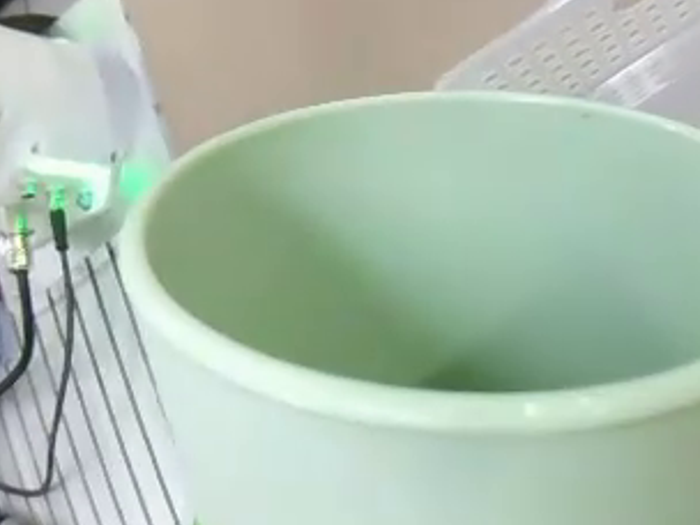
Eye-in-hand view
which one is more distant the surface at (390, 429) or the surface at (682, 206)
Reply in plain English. Looking at the surface at (390, 429) and the surface at (682, 206), the one further back is the surface at (682, 206).
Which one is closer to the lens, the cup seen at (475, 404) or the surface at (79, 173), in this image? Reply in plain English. Looking at the cup seen at (475, 404) and the surface at (79, 173), the camera sits closer to the cup seen at (475, 404).
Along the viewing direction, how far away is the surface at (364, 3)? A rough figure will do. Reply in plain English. The camera is separated from the surface at (364, 3) by 0.44 metres.
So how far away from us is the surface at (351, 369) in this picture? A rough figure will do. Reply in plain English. Measured from the camera, the surface at (351, 369) is 0.13 metres away.
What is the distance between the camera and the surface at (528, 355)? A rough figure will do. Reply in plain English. The z-distance from the camera to the surface at (528, 355) is 0.13 metres.
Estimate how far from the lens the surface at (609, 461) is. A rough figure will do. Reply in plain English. The surface at (609, 461) appears at a camera distance of 0.06 metres.
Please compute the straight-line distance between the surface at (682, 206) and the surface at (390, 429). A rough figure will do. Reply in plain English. The surface at (682, 206) and the surface at (390, 429) sit about 0.06 metres from each other.
